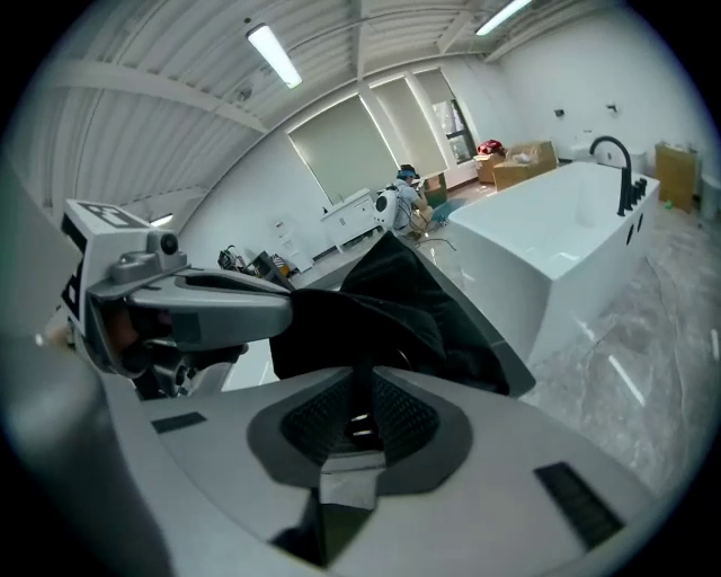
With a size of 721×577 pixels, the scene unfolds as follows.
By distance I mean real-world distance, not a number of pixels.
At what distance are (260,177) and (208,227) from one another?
182.5 centimetres

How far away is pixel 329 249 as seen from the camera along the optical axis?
148.85 inches

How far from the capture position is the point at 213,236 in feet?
10.747

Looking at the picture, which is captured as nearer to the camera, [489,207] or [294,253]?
[489,207]

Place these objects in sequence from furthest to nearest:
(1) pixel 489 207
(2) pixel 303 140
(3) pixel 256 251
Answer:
1. (3) pixel 256 251
2. (2) pixel 303 140
3. (1) pixel 489 207

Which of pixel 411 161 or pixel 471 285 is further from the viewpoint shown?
pixel 411 161

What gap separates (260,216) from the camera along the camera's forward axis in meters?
3.239

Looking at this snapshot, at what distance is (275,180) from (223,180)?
123.9cm

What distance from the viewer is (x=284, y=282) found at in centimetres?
51.7

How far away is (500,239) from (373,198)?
3099mm

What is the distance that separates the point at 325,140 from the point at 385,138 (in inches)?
46.49

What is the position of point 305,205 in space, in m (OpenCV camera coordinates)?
(-1.126, -1.646, 3.243)

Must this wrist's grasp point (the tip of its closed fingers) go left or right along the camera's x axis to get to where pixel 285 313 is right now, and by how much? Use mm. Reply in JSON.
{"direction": "left", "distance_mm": 45}

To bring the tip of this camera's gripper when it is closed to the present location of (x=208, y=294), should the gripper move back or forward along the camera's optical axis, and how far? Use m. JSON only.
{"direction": "back", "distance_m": 0.021}

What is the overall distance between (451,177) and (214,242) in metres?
5.727

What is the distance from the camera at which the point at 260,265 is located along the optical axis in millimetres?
469

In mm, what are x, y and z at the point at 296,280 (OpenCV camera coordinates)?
(-1362, -103, 3517)

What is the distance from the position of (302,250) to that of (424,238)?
2.604m

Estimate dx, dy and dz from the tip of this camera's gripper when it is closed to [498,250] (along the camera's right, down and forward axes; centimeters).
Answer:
(54.3, -18.5, 43.6)

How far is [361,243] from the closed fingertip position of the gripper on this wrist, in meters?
3.178

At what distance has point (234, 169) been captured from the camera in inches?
103.97

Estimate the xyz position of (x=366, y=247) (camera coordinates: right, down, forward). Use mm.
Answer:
(115, -653, 2901)

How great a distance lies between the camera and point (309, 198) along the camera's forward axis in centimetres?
318.2

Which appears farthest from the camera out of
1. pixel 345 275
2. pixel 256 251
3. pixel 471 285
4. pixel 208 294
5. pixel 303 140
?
pixel 256 251

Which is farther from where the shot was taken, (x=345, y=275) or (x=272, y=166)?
(x=272, y=166)

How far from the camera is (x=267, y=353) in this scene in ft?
1.663

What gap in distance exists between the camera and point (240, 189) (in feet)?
9.455
